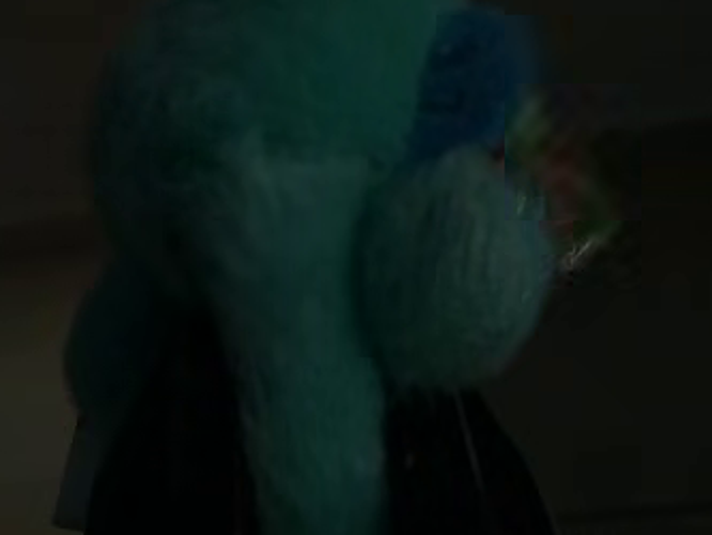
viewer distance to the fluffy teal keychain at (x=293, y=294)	76 millimeters.
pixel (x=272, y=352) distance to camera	75 millimeters.
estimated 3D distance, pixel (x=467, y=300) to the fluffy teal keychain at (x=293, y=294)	15 millimeters.
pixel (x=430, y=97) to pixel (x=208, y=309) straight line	33 millimeters.
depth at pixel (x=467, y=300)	76 millimeters.
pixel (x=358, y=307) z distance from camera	79 millimeters.
